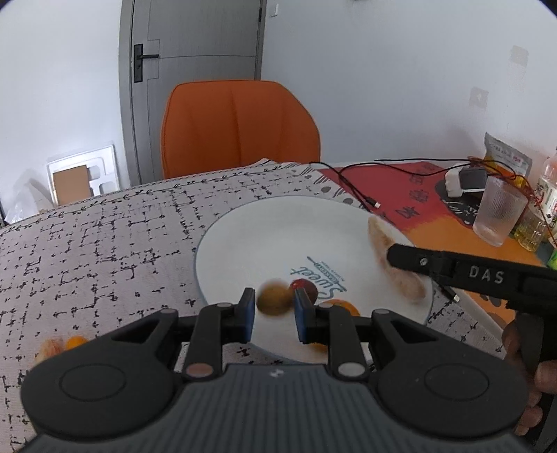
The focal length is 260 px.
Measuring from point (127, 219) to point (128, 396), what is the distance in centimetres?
30.0

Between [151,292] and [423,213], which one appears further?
[423,213]

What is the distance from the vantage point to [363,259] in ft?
0.840

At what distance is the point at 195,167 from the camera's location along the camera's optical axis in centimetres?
58.3

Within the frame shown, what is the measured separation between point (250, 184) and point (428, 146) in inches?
25.34

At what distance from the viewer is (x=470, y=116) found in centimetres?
53.2

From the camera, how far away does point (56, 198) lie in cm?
113.1

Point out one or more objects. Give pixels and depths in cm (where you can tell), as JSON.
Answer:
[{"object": "small red fruit", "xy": [305, 284]}, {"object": "orange fruit", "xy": [76, 341]}, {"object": "white plate", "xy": [278, 229], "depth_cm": 27.5}, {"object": "small brown round fruit", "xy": [274, 299], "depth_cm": 13.5}, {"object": "counter", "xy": [104, 244], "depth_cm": 25.0}]

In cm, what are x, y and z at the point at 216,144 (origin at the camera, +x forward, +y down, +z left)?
(63.7, -23.0, 15.6)

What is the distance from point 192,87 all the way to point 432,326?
2.284 feet

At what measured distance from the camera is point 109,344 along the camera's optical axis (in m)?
0.061

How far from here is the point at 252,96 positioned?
2.223 ft

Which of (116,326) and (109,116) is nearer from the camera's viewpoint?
(116,326)

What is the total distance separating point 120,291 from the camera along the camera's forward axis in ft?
0.654

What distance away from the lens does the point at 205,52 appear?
1221mm

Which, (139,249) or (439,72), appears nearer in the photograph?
(139,249)

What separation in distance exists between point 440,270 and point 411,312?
66mm

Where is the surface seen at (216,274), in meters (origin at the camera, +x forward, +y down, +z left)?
(0.203, 0.033, 0.048)
